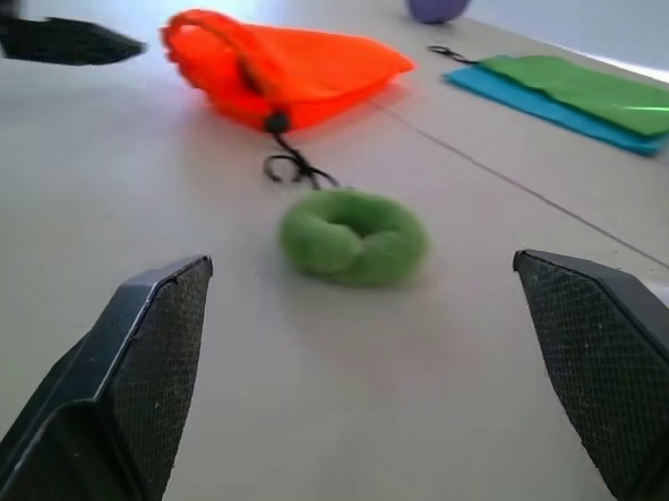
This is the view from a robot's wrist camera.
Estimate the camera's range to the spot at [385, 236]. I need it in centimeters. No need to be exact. 20 cm
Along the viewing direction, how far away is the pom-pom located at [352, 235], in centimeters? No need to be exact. 19 cm
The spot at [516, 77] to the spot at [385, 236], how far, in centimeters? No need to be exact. 36 cm
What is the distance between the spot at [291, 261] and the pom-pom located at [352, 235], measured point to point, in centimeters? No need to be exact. 3 cm
